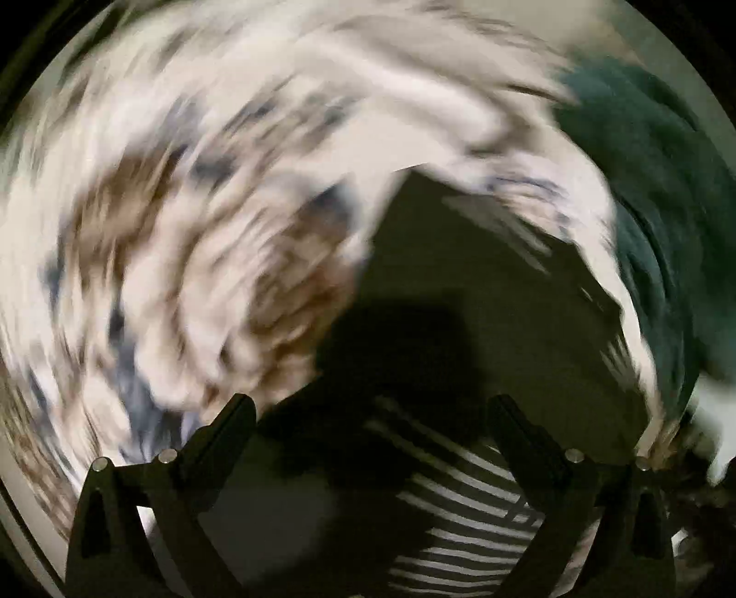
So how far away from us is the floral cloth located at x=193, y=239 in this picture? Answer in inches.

7.5 inches

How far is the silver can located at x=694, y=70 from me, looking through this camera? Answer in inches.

I can't see the silver can here.

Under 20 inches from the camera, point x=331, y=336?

yes

